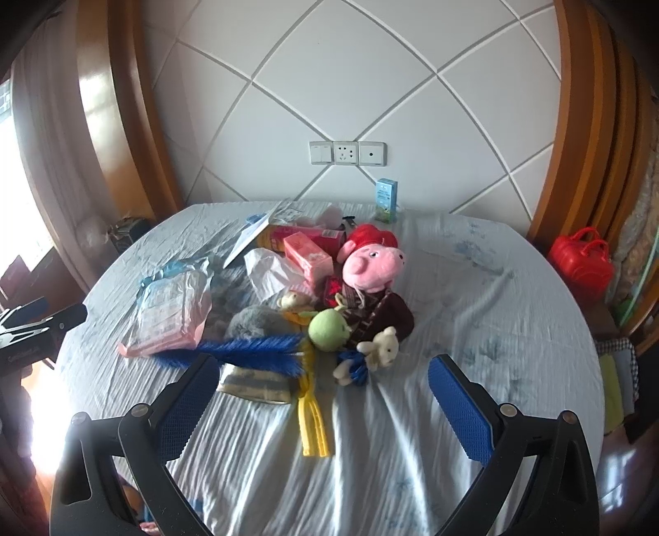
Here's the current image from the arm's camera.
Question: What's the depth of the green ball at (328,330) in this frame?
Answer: 37.9 cm

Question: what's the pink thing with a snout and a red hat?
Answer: It's a plush pig toy.

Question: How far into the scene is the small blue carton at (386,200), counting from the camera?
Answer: 64.0 cm

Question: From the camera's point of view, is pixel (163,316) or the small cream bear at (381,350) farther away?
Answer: pixel (163,316)

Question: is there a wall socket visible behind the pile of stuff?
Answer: yes, on the white wall

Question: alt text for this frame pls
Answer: Robot gripper facing a pile of plush toys and packages on a cloth-covered surface, with a white panelled wall behind.

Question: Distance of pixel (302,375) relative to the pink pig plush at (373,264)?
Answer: 21.1 cm

